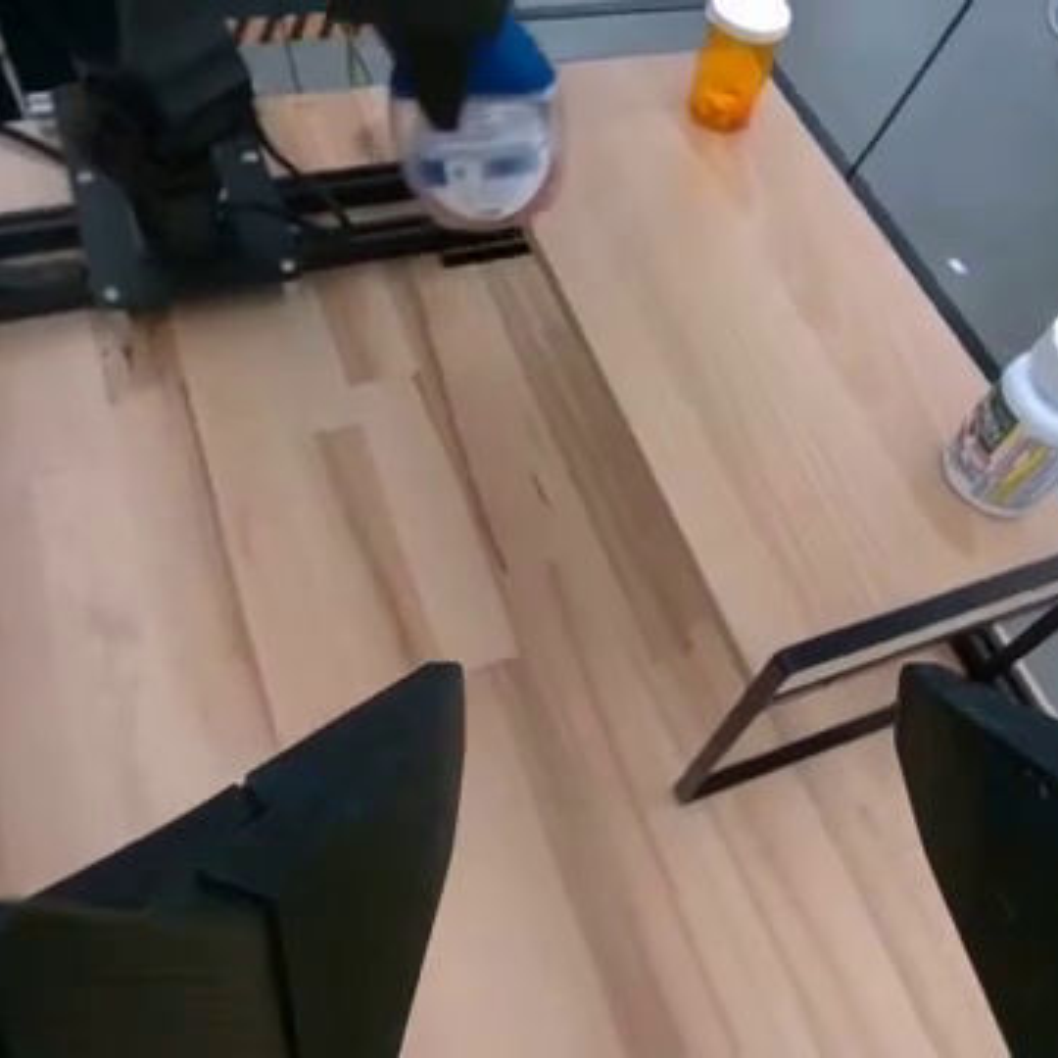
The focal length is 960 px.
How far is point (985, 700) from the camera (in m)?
0.094
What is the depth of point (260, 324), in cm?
62.0
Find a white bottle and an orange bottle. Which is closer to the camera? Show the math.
White bottle: pixel (1041, 421), depth: about 39.8 cm
Orange bottle: pixel (730, 104), depth: about 55.6 cm
Comparison: 39.8 < 55.6
Closer to the camera: white bottle
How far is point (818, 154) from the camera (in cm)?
57.0
